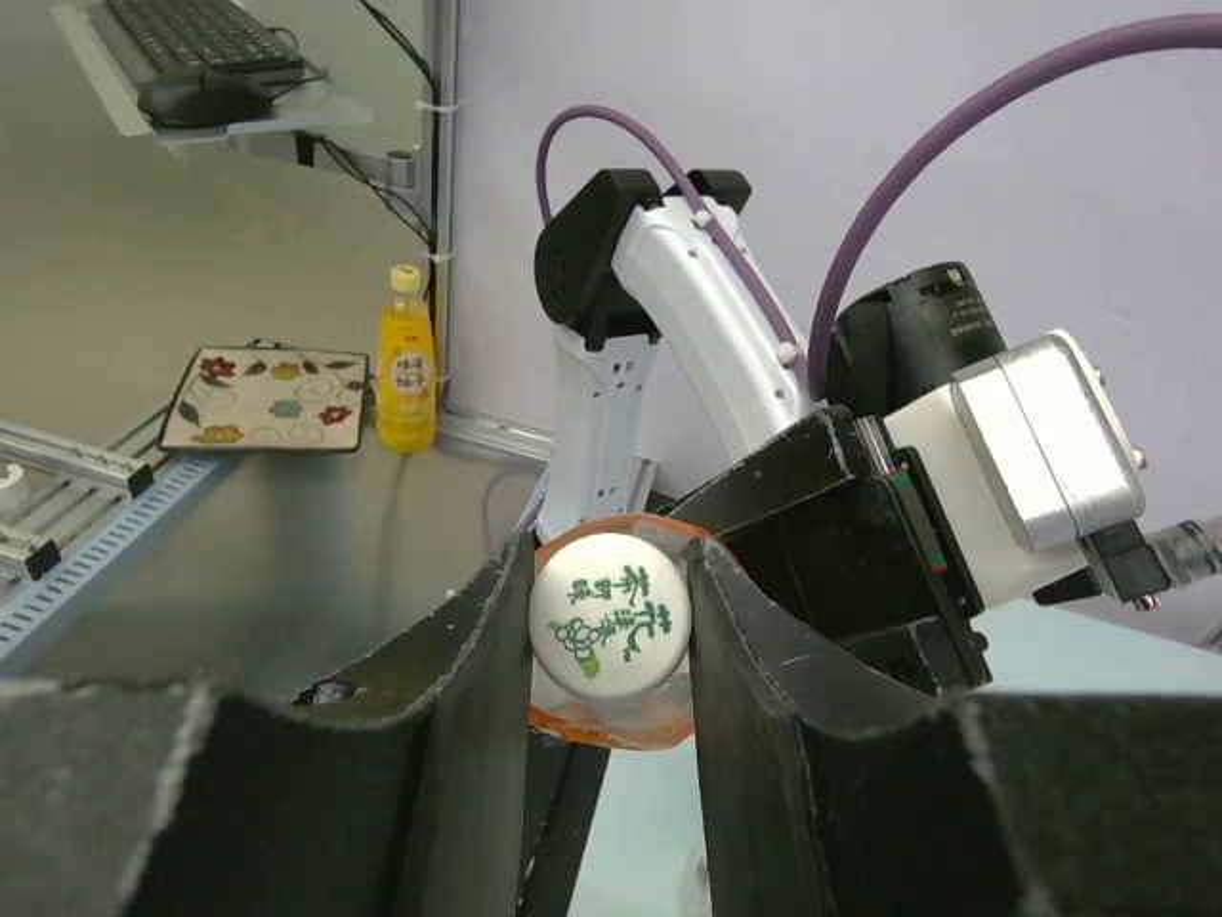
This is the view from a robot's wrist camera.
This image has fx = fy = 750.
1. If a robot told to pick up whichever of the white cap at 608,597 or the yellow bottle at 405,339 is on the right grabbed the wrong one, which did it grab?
The yellow bottle
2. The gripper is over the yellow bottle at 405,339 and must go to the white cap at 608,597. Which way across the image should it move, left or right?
Right
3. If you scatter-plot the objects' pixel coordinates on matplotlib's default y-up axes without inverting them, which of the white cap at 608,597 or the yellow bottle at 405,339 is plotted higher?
The white cap
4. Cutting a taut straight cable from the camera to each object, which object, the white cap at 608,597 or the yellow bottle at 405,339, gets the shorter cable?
The white cap
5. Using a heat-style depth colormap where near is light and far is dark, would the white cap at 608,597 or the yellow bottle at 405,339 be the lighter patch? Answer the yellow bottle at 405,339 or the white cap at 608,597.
The white cap
